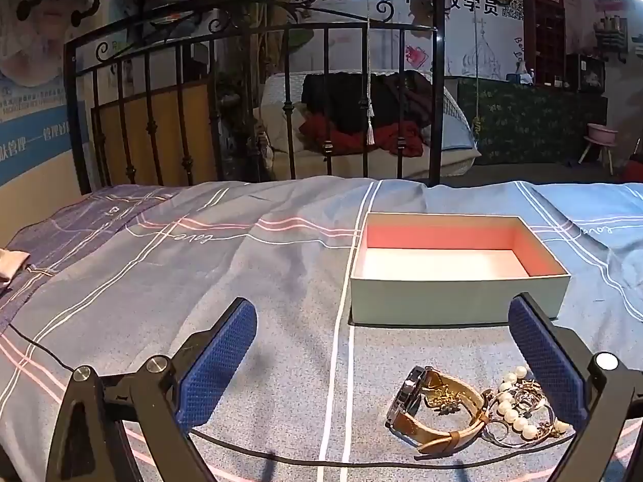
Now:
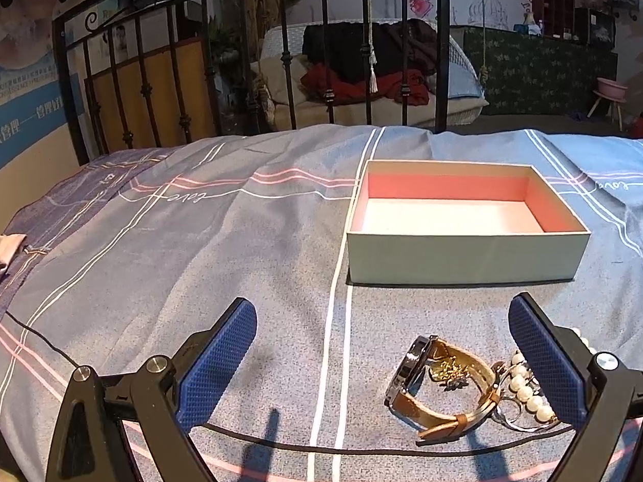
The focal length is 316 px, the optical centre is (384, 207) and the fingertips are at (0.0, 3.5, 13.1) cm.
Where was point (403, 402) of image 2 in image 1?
[403, 420]
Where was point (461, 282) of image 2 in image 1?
[453, 323]
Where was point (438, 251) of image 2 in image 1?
[431, 293]
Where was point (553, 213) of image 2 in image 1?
[537, 259]
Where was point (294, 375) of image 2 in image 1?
[302, 401]
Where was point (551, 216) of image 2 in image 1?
[536, 262]
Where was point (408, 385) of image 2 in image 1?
[406, 408]
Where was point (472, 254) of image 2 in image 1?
[462, 297]
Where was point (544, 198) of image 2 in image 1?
[530, 246]
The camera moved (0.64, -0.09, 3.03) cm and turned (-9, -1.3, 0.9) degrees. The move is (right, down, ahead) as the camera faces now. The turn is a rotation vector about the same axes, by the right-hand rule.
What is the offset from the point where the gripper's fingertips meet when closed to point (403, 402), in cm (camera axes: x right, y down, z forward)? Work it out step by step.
Match in image 1: (403, 420)
Lens distortion: too large to triangulate
Estimated depth ≈ 13.6 cm
Right of the camera ≈ 1.0 cm
Down from the camera ≈ 9.7 cm
Offset = (right, down, depth) - fingertips = (1.0, 9.7, 13.6) - (0.0, 3.5, 13.1) = (1.0, 6.2, 0.5) cm
Is that point where the fingertips would close? no
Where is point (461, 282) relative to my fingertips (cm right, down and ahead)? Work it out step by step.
Match in image 1: (453, 323)
Lens distortion: too large to triangulate
Estimated depth ≈ 24.3 cm
Right of the camera ≈ 6.2 cm
Down from the camera ≈ 6.0 cm
Offset = (right, down, depth) - fingertips = (6.2, 6.0, 24.3) - (0.0, 3.5, 13.1) = (6.2, 2.5, 11.2) cm
Is that point where the fingertips would close? no
